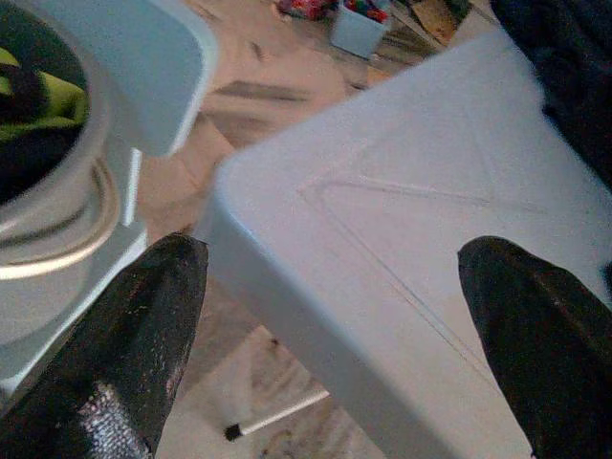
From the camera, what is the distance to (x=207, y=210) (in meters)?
0.161

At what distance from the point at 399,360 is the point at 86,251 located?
32.1cm

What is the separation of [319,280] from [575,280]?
0.085 meters

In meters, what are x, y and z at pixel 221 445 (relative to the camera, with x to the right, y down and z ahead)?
(-0.173, 0.446, 0.781)

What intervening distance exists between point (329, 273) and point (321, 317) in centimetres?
1.7

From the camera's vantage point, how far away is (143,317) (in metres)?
0.064

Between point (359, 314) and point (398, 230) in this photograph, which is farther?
point (398, 230)

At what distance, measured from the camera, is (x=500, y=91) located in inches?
11.89

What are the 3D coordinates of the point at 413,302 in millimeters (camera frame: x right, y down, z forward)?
(43, 31, 154)

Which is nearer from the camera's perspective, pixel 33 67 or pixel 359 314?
pixel 359 314

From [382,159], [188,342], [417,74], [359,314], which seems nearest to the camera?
[188,342]

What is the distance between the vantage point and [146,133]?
0.480 m

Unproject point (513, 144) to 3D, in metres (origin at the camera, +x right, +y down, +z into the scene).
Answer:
(0.141, -0.056, 0.262)

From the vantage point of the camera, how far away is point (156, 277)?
72 millimetres

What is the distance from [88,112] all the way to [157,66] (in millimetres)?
108

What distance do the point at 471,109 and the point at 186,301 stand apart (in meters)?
0.249

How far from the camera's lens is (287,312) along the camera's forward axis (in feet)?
0.515

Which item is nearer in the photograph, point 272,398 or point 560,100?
point 560,100

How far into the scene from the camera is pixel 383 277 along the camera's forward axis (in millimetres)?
155

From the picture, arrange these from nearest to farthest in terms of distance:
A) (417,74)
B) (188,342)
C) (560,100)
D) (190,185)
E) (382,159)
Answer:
(188,342) → (382,159) → (417,74) → (560,100) → (190,185)

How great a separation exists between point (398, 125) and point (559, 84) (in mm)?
218

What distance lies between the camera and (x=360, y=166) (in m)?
0.185

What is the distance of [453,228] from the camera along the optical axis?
188 millimetres
